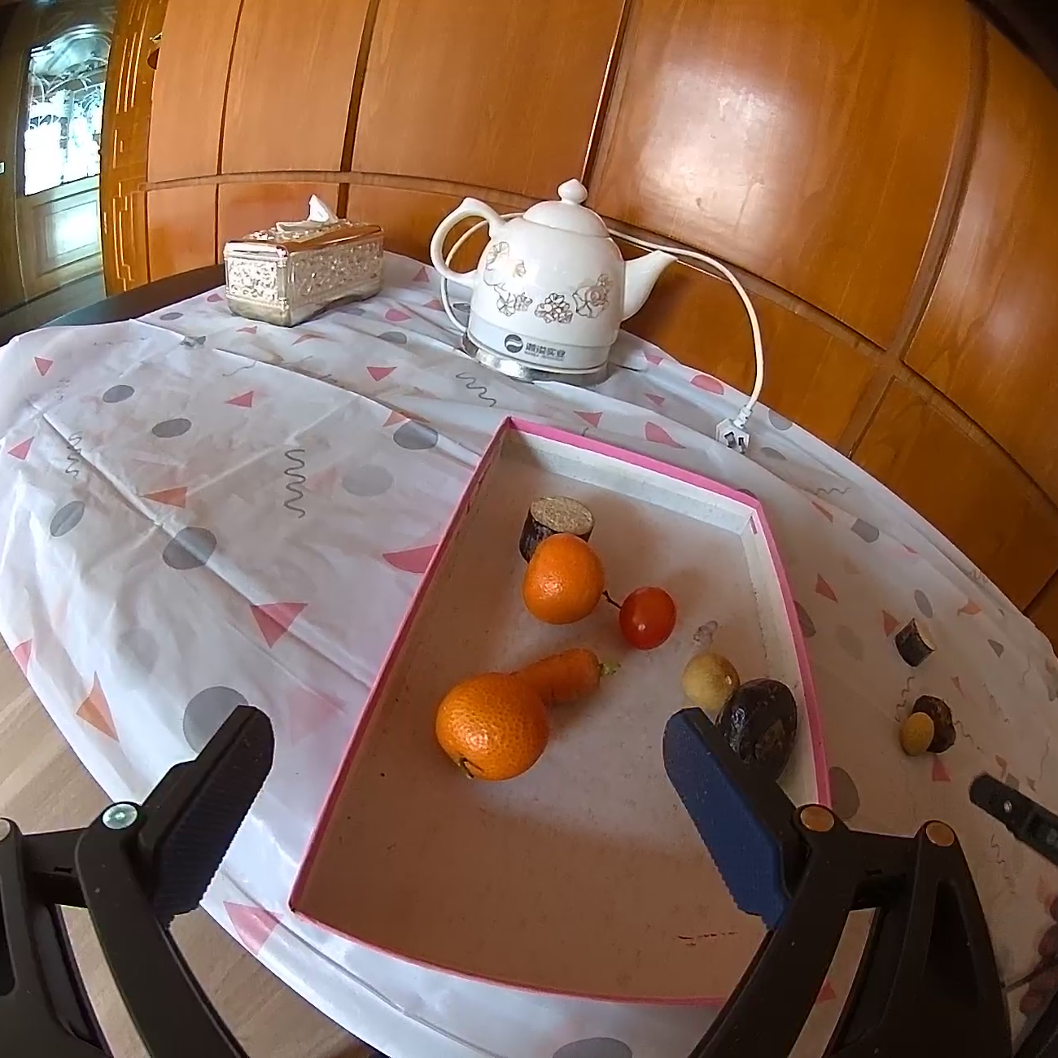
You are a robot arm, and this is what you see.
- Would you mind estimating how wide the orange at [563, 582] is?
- I'd say 4cm.
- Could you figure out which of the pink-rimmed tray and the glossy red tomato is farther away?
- Farther: the glossy red tomato
